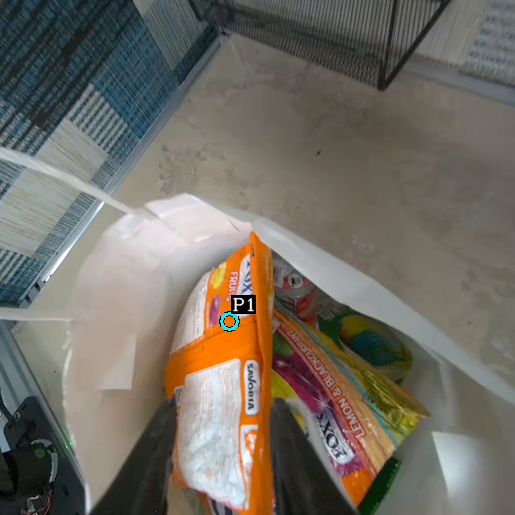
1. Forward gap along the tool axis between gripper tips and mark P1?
6.9 centimeters
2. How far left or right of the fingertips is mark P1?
right by 0.6 centimeters
